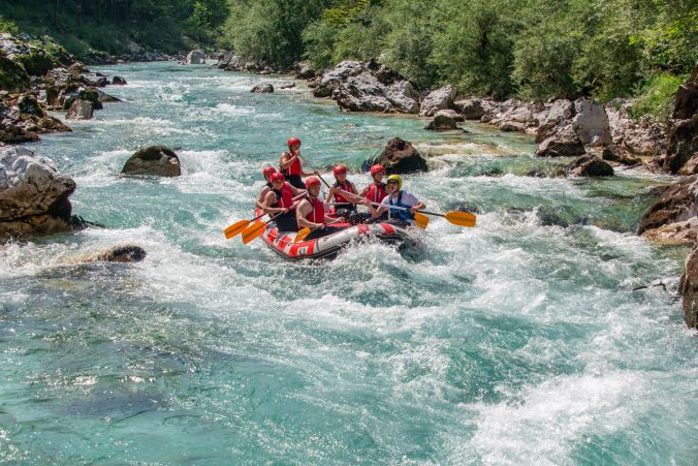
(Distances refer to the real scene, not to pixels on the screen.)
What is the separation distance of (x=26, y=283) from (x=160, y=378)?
2930 millimetres

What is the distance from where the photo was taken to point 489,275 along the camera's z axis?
8.61 metres

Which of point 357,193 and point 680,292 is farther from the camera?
point 357,193

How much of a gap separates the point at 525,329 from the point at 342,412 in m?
2.32

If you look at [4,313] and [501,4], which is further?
[501,4]

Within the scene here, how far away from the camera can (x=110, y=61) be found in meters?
51.5

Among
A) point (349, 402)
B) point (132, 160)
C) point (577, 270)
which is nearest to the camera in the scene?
point (349, 402)

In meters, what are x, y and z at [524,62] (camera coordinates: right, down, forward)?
(4.95, -4.82, 20.36)

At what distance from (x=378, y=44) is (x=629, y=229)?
22.7 meters

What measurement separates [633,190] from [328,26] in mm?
26229

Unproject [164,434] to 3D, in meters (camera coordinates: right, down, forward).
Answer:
(-1.27, 1.39, 5.17)

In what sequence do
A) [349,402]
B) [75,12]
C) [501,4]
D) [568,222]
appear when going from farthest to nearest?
[75,12], [501,4], [568,222], [349,402]

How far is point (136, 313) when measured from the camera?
23.9 feet

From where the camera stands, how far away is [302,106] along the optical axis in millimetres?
25235

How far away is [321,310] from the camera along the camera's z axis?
298 inches

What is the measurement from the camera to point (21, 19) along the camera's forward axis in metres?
49.7

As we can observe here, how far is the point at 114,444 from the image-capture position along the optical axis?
16.4 feet

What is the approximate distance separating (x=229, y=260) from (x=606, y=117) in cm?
1107

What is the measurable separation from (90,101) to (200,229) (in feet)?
42.9

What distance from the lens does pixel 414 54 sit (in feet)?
88.8

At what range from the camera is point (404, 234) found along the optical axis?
920 cm

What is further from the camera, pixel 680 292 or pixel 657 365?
pixel 680 292

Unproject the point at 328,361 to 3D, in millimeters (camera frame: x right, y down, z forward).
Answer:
(-170, 1109, 6391)
